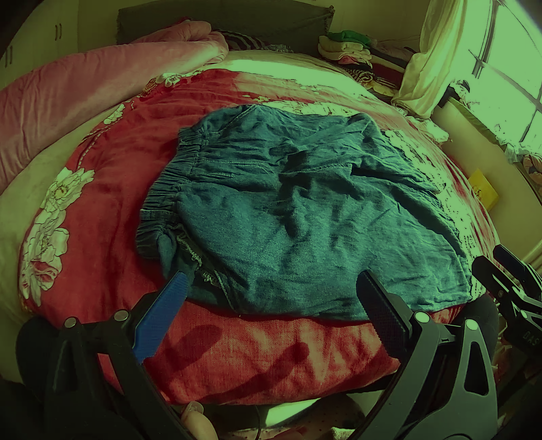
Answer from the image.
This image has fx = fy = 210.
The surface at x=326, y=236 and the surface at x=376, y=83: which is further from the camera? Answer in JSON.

{"value": "surface at x=376, y=83"}

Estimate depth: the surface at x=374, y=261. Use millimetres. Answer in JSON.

{"value_mm": 187}

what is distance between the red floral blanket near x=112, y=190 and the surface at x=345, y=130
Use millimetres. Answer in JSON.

{"value_mm": 359}

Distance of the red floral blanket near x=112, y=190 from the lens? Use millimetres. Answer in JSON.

{"value_mm": 197}

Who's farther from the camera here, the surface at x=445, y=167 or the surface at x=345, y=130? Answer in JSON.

{"value": "surface at x=445, y=167"}

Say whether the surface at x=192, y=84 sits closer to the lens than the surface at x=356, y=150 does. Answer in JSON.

{"value": false}

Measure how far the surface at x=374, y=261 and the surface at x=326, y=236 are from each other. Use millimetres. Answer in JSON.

{"value_mm": 57}

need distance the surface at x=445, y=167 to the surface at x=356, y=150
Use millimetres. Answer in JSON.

{"value_mm": 357}

